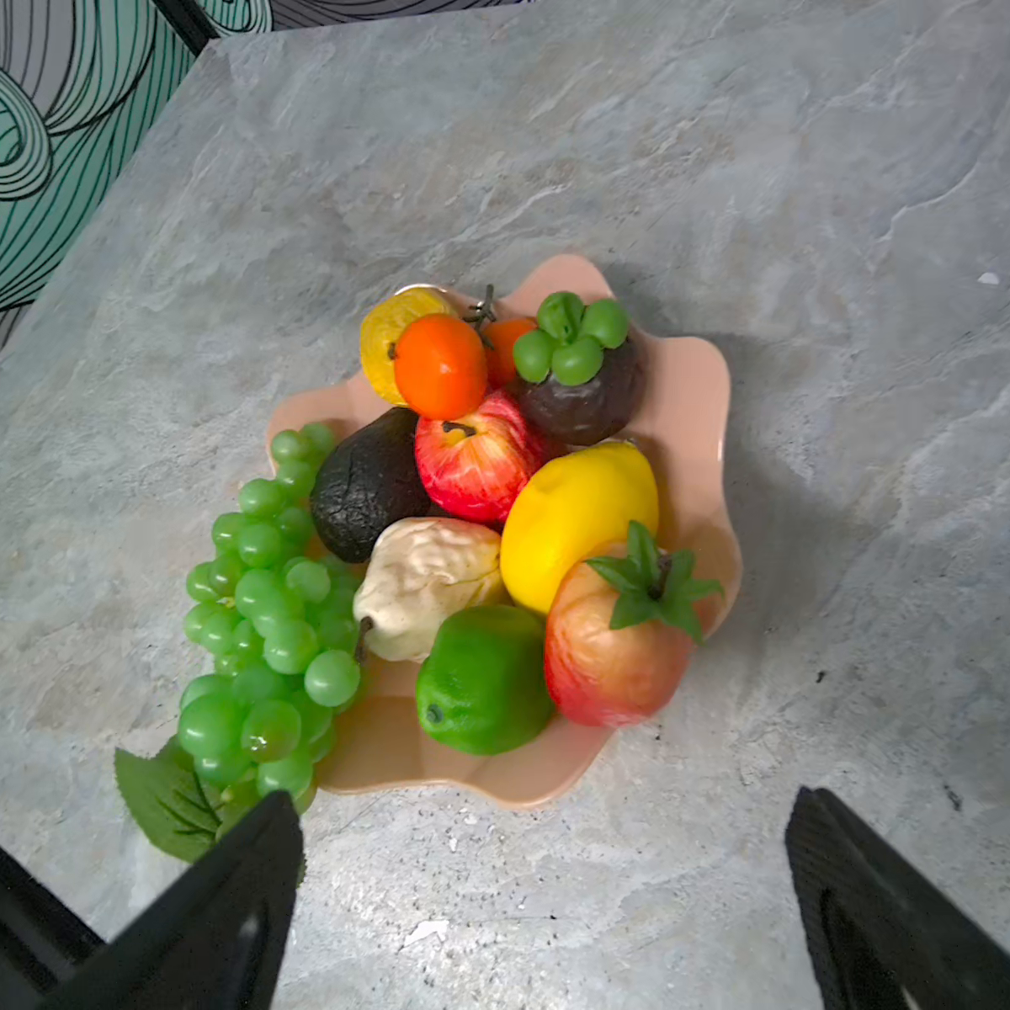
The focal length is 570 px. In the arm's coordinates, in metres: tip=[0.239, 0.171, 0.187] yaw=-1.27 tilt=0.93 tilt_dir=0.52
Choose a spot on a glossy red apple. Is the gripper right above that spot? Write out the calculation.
Glossy red apple: pixel (482, 454)
Where the gripper would land: (651, 792)
Gap right in the image ≈ -0.056 m
Gap up in the image ≈ 0.131 m
Image right, in the arm's axes = (cos(yaw), sin(yaw)) = (cos(-1.27), sin(-1.27)) = (0.296, -0.955)
Image up, in the arm's axes = (-sin(yaw), cos(yaw)) = (0.955, 0.296)
Move = gap right * image right + gap up * image up = -0.056 * (0.296, -0.955) + 0.131 * (0.955, 0.296) = (0.109, 0.092) m
Goal = tip + move = (0.239, 0.171) + (0.109, 0.092) = (0.348, 0.263) m
Length of the move = sqrt(0.109^2 + 0.092^2) = 0.143 m
Lined up (within 0.02 m)? 0.143 >= 0.02, so no
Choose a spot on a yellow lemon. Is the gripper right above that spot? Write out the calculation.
Yellow lemon: pixel (578, 507)
Where the gripper would land: (651, 792)
Gap right in the image ≈ -0.012 m
Gap up in the image ≈ 0.099 m
Image right, in the arm's axes = (cos(yaw), sin(yaw)) = (cos(-1.27), sin(-1.27)) = (0.296, -0.955)
Image up, in the arm's axes = (-sin(yaw), cos(yaw)) = (0.955, 0.296)
Move = gap right * image right + gap up * image up = -0.012 * (0.296, -0.955) + 0.099 * (0.955, 0.296) = (0.091, 0.041) m
Goal = tip + move = (0.239, 0.171) + (0.091, 0.041) = (0.330, 0.212) m
Length of the move = sqrt(0.091^2 + 0.041^2) = 0.100 m
Lined up (within 0.02 m)? 0.100 >= 0.02, so no
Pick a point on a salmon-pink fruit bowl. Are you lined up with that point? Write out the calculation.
Salmon-pink fruit bowl: pixel (381, 755)
Where the gripper would land: (651, 792)
Gap right in the image ≈ -0.107 m
Gap up in the image ≈ 0.014 m
Image right, in the arm's axes = (cos(yaw), sin(yaw)) = (cos(-1.27), sin(-1.27)) = (0.296, -0.955)
Image up, in the arm's axes = (-sin(yaw), cos(yaw)) = (0.955, 0.296)
Move = gap right * image right + gap up * image up = -0.107 * (0.296, -0.955) + 0.014 * (0.955, 0.296) = (-0.018, 0.106) m
Goal = tip + move = (0.239, 0.171) + (-0.018, 0.106) = (0.221, 0.277) m
Length of the move = sqrt((-0.018)^2 + 0.106^2) = 0.108 m
Lined up (within 0.02 m)? 0.108 >= 0.02, so no
